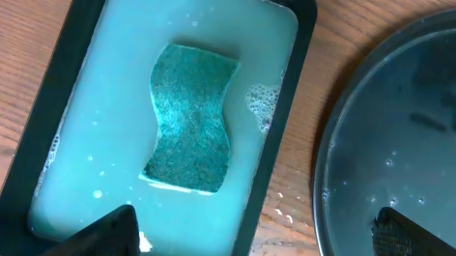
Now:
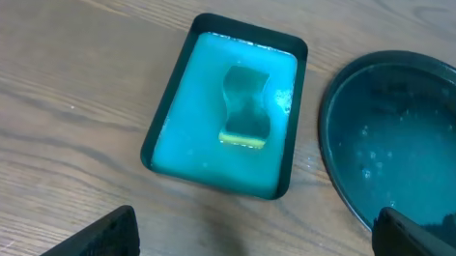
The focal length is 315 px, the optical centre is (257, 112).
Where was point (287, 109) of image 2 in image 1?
[265, 122]
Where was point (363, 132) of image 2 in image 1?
[387, 163]
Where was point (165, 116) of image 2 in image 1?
[55, 132]
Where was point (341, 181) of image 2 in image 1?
[334, 246]
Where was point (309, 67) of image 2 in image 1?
[319, 33]
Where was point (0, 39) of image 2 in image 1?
out of view
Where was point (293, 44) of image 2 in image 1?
out of view
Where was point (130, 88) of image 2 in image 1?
out of view
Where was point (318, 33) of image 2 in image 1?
out of view
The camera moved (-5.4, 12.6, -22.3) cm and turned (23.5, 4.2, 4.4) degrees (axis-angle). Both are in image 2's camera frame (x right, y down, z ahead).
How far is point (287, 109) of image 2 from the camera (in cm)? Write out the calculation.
Match in image 1: (265, 122)
Lens distortion: small
Without the rotation = (265, 122) rotated by (-23.5, -4.2, -4.4) degrees = (247, 261)
Disparity in y = 261 - 109 = 152 px
Pixels from centre = 261 - 112 = 149 px
Depth = (focal length * move down - pixels from centre * move ahead) / disparity = (315 * 12.6 - 149 * (-22.3)) / 152 = (3969 - (-3322.7)) / 152 = 7291.7 / 152 = 48.0 cm
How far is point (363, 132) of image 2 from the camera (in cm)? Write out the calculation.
Match in image 1: (387, 163)
Lens distortion: small
Without the rotation = (387, 163) rotated by (-23.5, -4.2, -4.4) degrees = (388, 298)
Disparity in y = 298 - 132 = 166 px
Pixels from centre = 298 - 112 = 186 px
Depth = (focal length * move down - pixels from centre * move ahead) / disparity = (315 * 12.6 - 186 * (-22.3)) / 166 = (3969 - (-4147.8)) / 166 = 8116.8 / 166 = 48.9 cm
